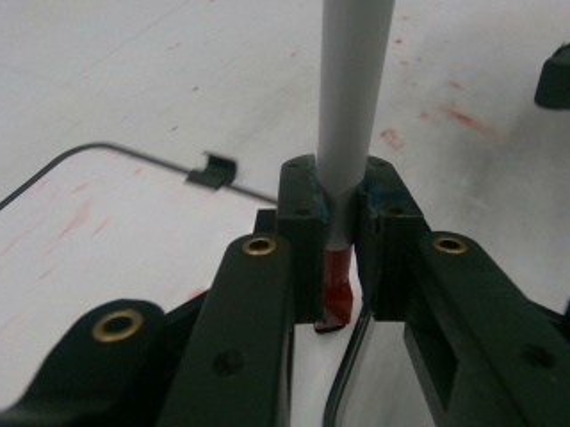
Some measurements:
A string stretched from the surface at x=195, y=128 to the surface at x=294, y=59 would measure 88 mm.
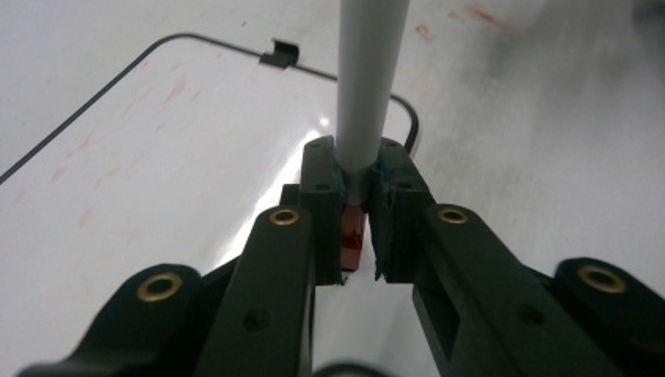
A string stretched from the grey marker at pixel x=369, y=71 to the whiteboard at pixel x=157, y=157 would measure 123 mm.
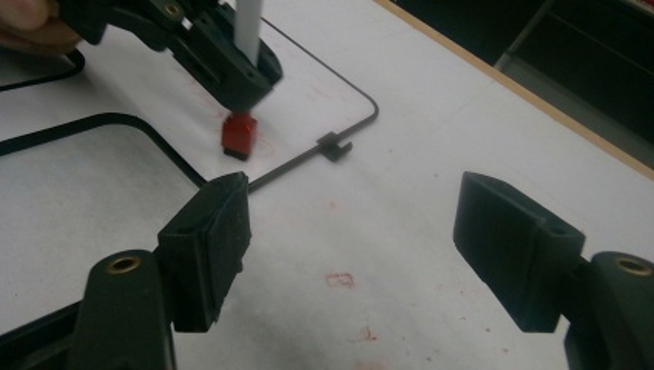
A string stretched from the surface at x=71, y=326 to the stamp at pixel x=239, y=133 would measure 128 mm.
